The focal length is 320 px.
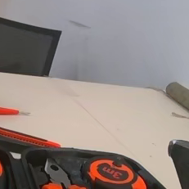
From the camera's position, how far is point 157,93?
0.858m

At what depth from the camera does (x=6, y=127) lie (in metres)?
0.444

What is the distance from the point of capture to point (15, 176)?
278 millimetres

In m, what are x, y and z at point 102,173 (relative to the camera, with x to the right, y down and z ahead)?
(0.008, 0.080, 0.327)

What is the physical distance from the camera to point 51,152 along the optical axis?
35.0cm

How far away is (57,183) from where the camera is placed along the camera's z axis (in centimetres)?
29.8

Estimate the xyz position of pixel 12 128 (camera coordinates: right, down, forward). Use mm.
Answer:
(-119, 48, 450)

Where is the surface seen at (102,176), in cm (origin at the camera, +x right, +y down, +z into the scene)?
(0.8, 8.2, 32.2)

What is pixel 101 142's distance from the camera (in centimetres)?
48.8

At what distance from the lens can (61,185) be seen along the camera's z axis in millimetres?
298

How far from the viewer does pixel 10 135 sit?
1.310 ft

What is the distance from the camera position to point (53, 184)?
0.290m
